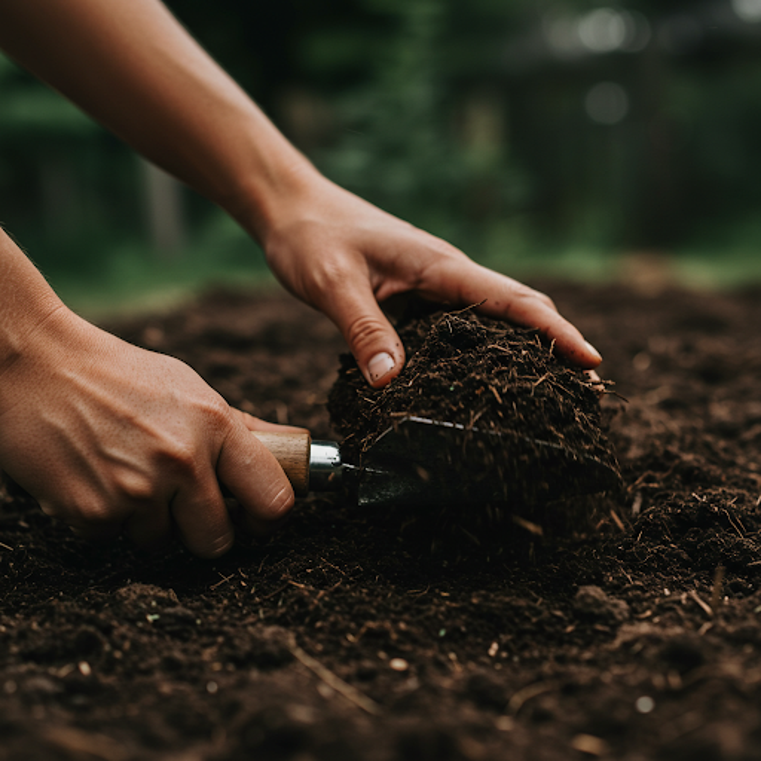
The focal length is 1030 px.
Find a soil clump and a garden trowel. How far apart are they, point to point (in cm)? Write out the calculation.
Soil clump: pixel (480, 418), depth ≈ 52.6 cm
Garden trowel: pixel (442, 465), depth ≈ 53.1 cm
Gap in the image plane ≈ 3.2 cm
Depth gap = 53.1 − 52.6 = 0.5 cm
Total distance = √(gap in the image plane² + depth gap²) = √(3.2² + 0.5²) = 3.2 cm
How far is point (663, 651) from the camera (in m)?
0.468
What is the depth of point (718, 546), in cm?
55.0
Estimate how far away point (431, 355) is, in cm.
55.7
